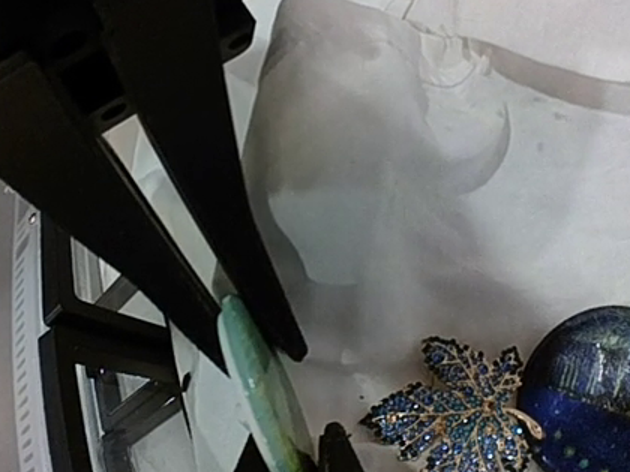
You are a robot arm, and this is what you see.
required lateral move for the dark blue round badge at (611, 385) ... right
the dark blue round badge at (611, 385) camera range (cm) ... 10
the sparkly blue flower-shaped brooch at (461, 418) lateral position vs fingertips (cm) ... right: 4
